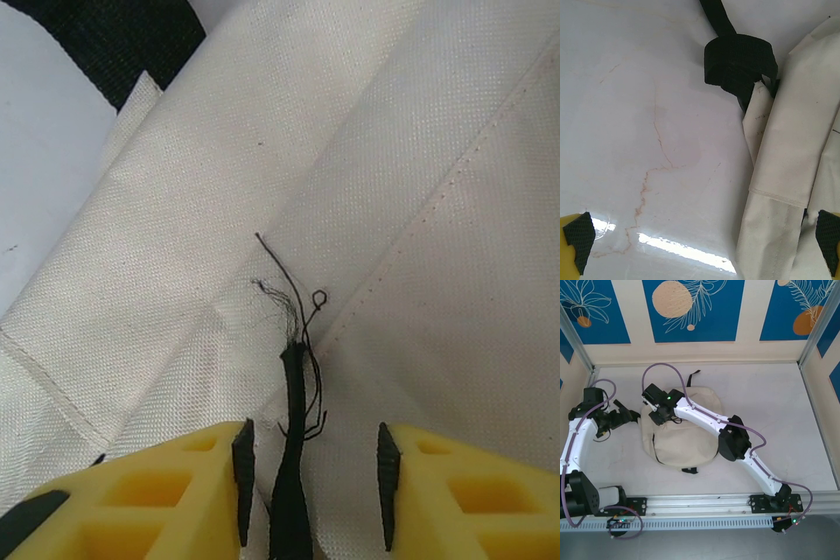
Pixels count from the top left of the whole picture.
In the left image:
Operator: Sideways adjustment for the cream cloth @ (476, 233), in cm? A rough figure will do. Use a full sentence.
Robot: To line the gripper up with the cream cloth @ (476, 233), it needs to move 4 cm to the right.
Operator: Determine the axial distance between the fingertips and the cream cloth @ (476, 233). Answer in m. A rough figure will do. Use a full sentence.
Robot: Measured along the approach axis, the fingertips are short of the cream cloth @ (476, 233) by 0.04 m.
